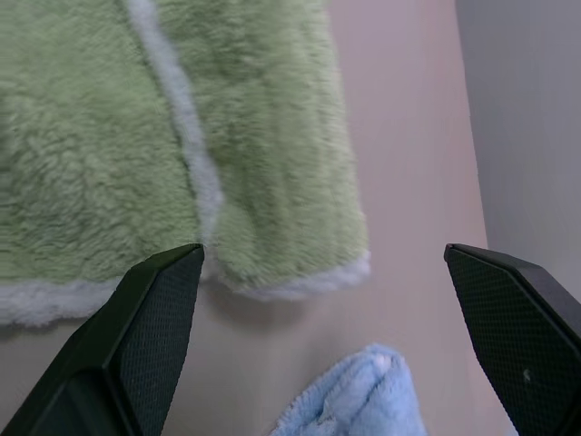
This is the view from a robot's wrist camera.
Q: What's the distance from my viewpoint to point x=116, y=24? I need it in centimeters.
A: 9.1 centimeters
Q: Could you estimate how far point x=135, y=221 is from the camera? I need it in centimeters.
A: 9.2 centimeters
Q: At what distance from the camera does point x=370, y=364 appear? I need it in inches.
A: 5.6 inches
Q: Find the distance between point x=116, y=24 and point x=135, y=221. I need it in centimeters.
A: 5.1 centimeters
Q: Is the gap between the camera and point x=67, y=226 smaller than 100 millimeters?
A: Yep
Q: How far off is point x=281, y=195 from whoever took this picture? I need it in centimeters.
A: 10.5 centimeters
